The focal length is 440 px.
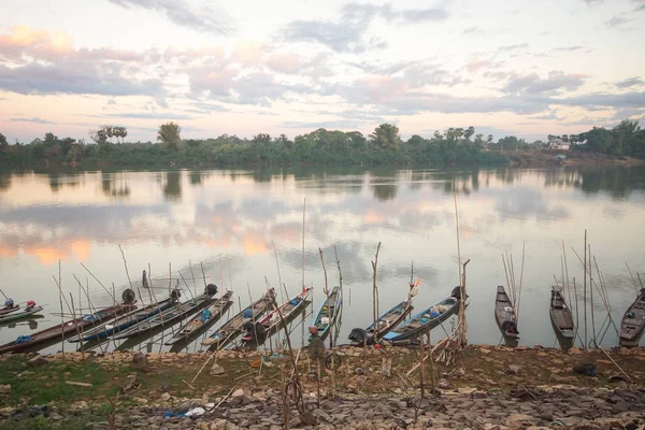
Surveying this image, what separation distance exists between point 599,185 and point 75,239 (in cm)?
4631

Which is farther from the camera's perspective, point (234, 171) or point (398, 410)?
point (234, 171)

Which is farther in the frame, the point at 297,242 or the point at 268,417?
the point at 297,242

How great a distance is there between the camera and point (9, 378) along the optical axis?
740 centimetres

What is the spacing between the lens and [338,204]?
31.2 meters

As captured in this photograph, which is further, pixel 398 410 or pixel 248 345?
pixel 248 345

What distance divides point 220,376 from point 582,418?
5540mm

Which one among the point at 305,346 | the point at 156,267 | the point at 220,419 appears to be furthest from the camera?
the point at 156,267

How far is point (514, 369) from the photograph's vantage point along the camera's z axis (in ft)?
25.7

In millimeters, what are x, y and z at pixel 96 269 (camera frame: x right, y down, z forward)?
(-8371, 2008, 16125)

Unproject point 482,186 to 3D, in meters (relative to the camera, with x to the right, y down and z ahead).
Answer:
(16.54, -2.95, 45.16)

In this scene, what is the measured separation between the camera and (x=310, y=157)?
79062 millimetres

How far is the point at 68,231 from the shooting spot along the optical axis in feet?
72.5

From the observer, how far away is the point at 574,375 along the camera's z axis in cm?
761

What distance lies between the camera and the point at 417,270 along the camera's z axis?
15992mm

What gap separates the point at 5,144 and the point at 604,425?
84323mm

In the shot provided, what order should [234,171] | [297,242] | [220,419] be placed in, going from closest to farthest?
[220,419] < [297,242] < [234,171]

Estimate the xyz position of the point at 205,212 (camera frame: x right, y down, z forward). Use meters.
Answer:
(-7.54, -0.17, 28.17)

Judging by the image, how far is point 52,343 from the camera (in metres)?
10.3

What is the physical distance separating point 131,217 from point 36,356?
18799 mm

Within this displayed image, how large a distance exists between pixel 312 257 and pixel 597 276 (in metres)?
10.3

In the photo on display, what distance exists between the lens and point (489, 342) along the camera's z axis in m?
10.3

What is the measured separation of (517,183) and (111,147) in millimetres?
61650
